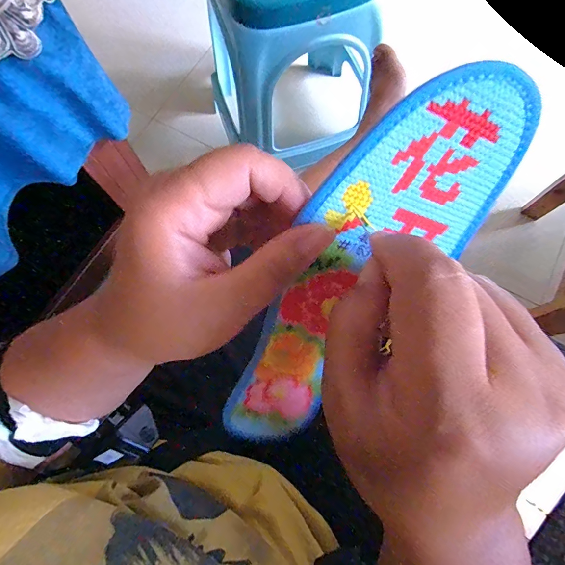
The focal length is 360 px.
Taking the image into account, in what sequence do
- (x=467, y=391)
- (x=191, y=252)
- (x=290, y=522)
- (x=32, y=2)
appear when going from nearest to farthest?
(x=467, y=391)
(x=191, y=252)
(x=290, y=522)
(x=32, y=2)

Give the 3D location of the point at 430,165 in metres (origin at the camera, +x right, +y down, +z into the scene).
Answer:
(0.057, -0.045, 0.137)

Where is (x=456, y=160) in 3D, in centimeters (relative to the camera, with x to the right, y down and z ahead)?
(6.6, -4.6, 13.6)

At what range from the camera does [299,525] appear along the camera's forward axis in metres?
0.31

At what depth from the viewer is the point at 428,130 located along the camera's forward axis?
0.13m

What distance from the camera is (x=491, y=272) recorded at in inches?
40.28

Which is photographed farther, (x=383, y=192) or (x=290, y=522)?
(x=290, y=522)

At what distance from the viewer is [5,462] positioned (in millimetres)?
235

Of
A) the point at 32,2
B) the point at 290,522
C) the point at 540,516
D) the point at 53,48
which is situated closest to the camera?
the point at 290,522

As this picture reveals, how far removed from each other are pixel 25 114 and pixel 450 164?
0.62m

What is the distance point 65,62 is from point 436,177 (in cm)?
61.1

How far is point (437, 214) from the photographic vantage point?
0.15 m

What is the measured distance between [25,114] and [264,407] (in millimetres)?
575

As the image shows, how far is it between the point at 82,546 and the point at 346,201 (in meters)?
0.21

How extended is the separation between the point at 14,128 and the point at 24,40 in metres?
0.12

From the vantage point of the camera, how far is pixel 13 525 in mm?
174

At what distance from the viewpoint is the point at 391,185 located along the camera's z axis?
141 mm

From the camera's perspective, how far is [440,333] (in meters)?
0.09

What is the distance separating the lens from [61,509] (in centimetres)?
19.3

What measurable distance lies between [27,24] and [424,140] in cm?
57.0

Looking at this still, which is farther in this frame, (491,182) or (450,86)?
(491,182)

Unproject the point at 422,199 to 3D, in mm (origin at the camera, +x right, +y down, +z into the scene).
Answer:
(58, -34, 147)

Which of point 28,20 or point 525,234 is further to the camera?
point 525,234
